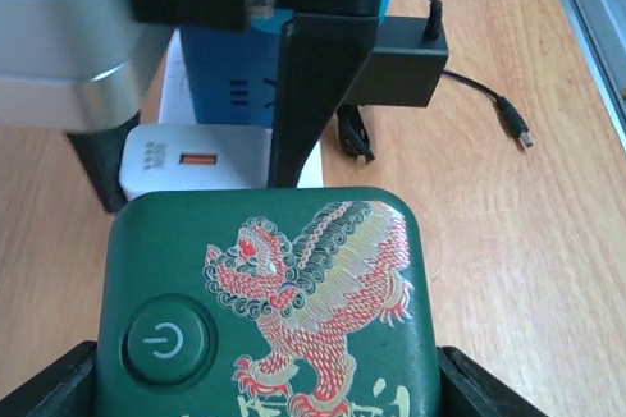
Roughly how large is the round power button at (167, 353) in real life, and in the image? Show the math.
True size ≈ 1.4 cm
Edge pixels: (167, 296), (167, 384)
Size in pixels = 384 - 296 = 88 px
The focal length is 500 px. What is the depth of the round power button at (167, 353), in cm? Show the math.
Distance = focal length * true size / size in pixels = 500 * 1.4 / 88 = 8.0 cm
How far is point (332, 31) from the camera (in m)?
0.11
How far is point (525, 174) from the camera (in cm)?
26.1
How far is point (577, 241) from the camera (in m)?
0.24
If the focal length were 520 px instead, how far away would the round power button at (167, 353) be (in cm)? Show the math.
Distance = focal length * true size / size in pixels = 520 * 1.4 / 88 = 8.3 cm
